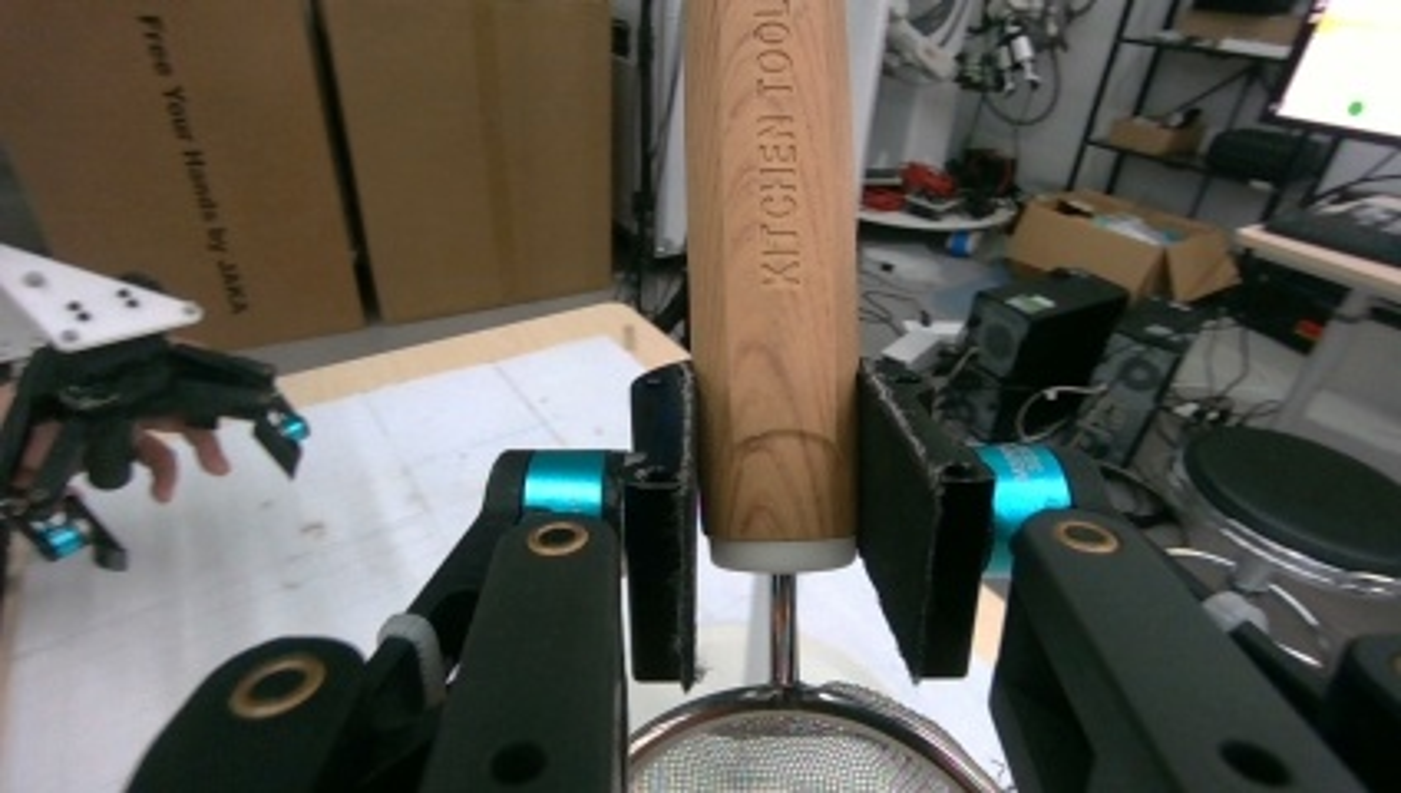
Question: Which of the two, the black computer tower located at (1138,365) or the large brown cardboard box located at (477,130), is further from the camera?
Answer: The large brown cardboard box sits farther back.

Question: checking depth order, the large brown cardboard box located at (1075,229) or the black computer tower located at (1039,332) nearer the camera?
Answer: The black computer tower is in front.

